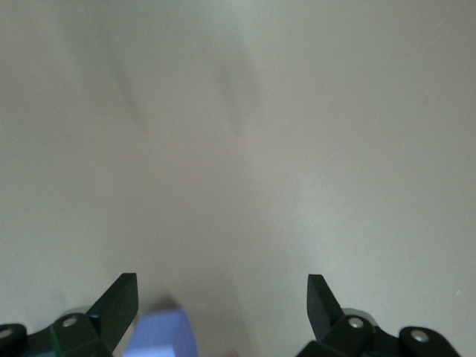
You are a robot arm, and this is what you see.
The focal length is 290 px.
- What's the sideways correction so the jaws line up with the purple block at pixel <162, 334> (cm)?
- About 7.9 centimeters left, I think.
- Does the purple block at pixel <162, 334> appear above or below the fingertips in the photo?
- The purple block at pixel <162, 334> appears below the fingertips in the photo.
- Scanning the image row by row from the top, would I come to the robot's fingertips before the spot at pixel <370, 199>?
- No.
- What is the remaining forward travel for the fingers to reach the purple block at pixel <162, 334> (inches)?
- 6.0 inches ahead.
